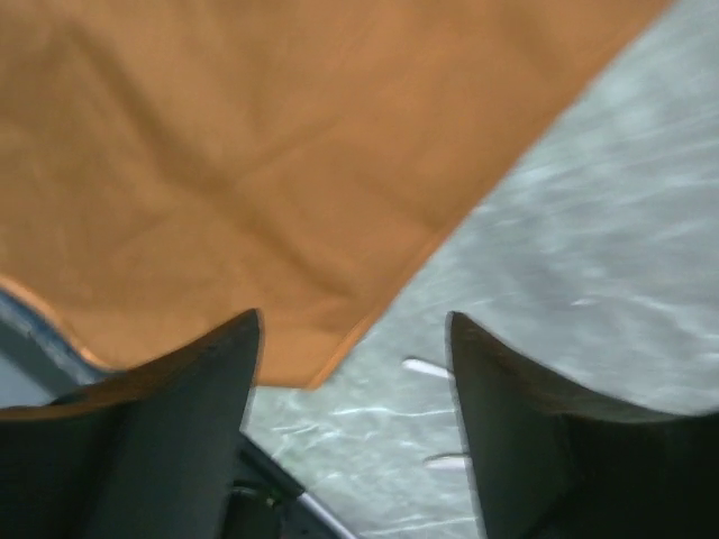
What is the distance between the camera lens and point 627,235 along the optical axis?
250mm

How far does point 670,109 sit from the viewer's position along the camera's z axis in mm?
220

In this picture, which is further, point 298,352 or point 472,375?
point 298,352

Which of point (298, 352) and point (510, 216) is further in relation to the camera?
point (298, 352)

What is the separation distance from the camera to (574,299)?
0.272 meters

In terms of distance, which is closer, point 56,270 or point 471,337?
point 471,337

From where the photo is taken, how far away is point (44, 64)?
0.256m

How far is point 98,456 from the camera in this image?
0.202ft

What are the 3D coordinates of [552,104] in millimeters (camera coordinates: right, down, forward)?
(95, -84, 227)

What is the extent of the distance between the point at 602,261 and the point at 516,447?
215 mm

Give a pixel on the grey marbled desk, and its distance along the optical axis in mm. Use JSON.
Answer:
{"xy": [607, 247], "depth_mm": 255}

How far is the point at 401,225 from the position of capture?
0.267 meters

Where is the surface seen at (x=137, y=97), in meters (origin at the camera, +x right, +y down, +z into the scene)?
(-0.135, -0.100, 0.256)

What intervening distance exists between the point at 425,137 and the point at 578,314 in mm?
147

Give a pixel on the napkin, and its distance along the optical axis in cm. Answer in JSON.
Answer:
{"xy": [258, 146], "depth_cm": 25.9}

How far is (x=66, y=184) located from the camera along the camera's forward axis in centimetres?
28.9

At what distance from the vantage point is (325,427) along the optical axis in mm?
351

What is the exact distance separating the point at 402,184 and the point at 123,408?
0.681 ft

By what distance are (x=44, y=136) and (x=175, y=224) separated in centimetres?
9.6
